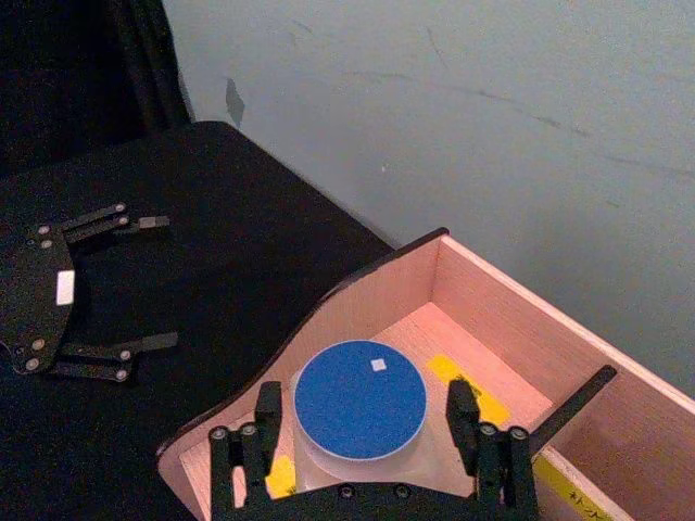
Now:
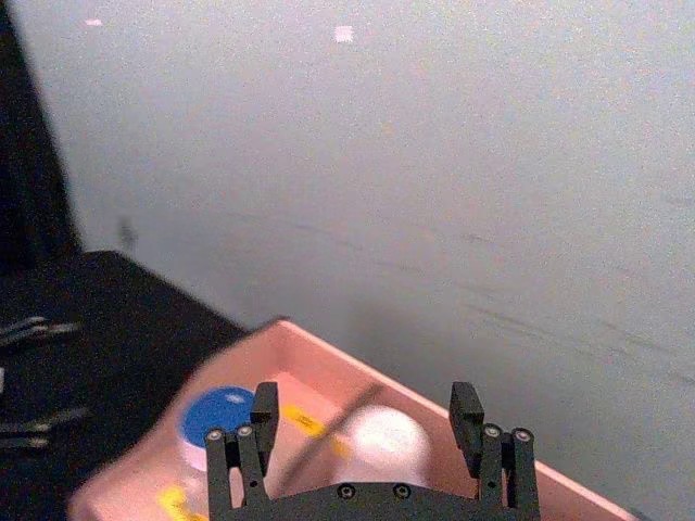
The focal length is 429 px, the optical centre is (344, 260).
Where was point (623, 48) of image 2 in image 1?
out of view
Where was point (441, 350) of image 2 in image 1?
[688, 306]
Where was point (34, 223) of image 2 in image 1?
[139, 84]
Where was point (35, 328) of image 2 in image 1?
[116, 220]
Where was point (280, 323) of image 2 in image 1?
[443, 241]
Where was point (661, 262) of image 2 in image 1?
out of view
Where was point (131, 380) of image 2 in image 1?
[236, 276]
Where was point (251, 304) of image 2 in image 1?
[377, 198]
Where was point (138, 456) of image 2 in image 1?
[241, 408]
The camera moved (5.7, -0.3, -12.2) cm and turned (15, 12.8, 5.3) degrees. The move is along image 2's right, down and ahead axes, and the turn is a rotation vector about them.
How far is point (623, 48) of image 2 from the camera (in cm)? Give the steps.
In image 1: out of view, so can't triangulate
Depth ~ 23.3 cm
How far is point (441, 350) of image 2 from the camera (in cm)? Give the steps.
In image 1: (688, 306)
Lens distortion: small
With the camera's turn undone = (688, 306) rotated by (-15, -12.8, -5.3) degrees = (572, 385)
Disparity in x = 572 - 441 = 131 px
Pixels from centre = 572 - 344 = 228 px
Depth = (focal length * move right - pixels from centre * move ahead) / disparity = (429 * 5.7 - 228 * (-12.2)) / 131 = (2445.3 - (-2781.6)) / 131 = 5226.9 / 131 = 39.9 cm
